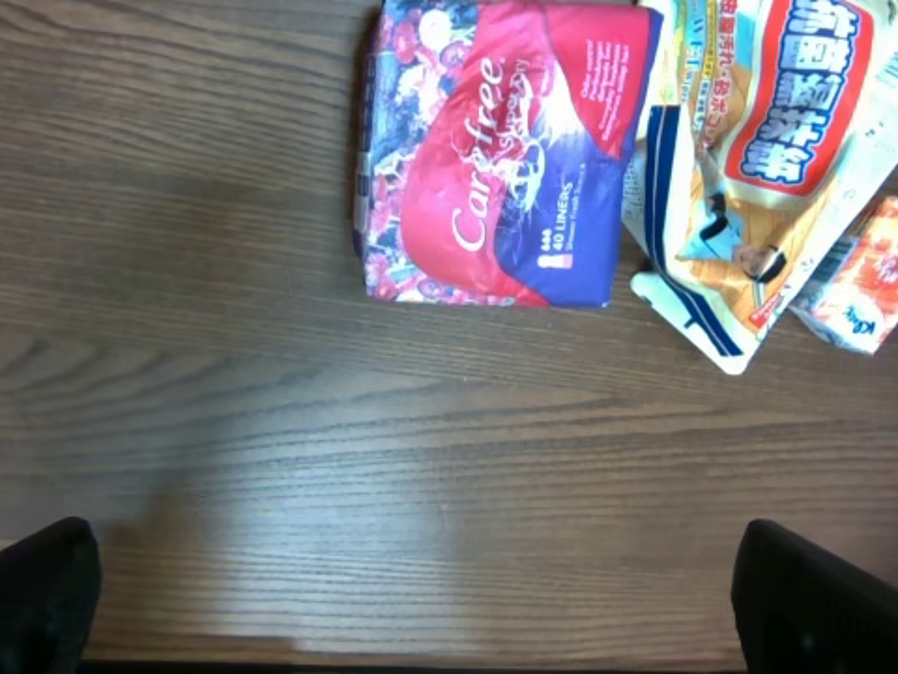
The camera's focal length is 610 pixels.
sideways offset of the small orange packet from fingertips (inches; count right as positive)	10.2
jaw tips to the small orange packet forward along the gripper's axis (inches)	9.5
